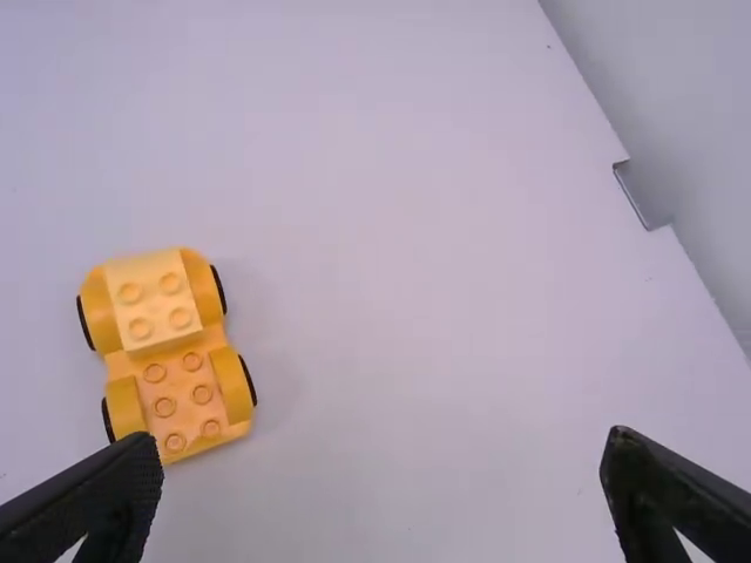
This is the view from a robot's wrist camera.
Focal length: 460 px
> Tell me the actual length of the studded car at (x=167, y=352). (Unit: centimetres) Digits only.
9.0
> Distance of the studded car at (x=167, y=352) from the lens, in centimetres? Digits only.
20.4
